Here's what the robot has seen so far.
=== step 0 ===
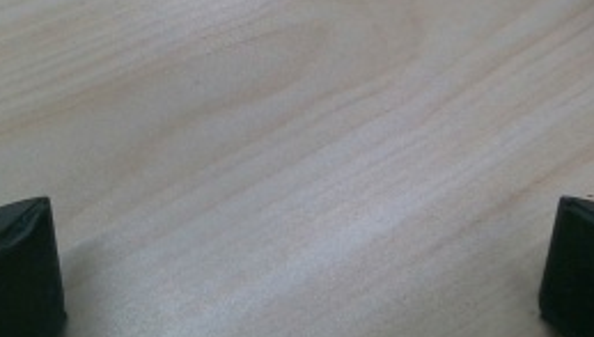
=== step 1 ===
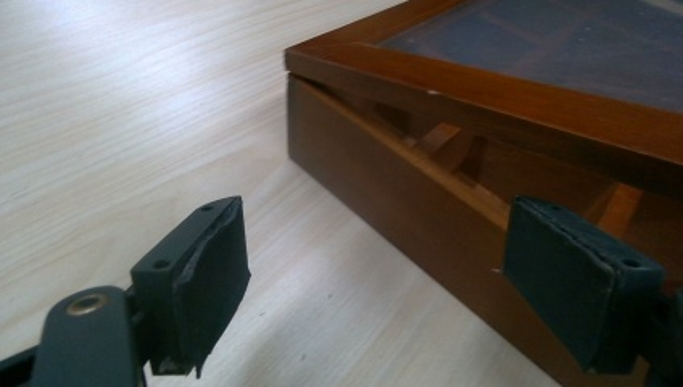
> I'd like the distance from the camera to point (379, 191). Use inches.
5.8 inches
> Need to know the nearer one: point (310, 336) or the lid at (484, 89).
the lid at (484, 89)
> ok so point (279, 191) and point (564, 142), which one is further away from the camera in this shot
point (279, 191)
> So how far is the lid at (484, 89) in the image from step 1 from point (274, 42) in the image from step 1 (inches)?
7.7 inches
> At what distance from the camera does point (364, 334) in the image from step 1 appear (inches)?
5.4 inches
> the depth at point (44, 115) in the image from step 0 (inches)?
4.7 inches
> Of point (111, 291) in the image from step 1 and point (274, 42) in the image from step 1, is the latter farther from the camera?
yes
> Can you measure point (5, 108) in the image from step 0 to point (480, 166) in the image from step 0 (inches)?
4.6 inches
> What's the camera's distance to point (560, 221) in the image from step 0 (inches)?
3.4 inches
